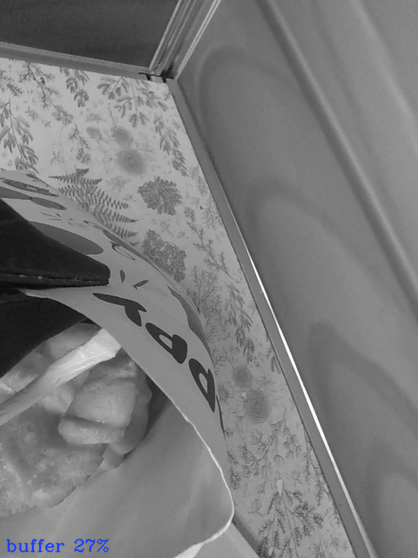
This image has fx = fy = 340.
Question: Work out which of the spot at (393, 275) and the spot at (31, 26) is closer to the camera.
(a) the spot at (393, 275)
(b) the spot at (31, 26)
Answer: a

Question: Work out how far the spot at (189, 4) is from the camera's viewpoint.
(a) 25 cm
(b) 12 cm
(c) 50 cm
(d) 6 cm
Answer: c

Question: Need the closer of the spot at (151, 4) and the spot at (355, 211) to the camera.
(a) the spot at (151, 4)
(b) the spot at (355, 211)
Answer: b

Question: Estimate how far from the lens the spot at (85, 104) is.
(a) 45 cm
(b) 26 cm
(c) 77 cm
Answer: a

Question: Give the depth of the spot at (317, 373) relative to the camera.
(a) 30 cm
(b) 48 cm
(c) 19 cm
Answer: b

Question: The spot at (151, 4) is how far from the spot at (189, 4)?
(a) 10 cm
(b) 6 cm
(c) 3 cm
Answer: b

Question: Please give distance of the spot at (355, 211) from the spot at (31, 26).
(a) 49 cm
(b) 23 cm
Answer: a

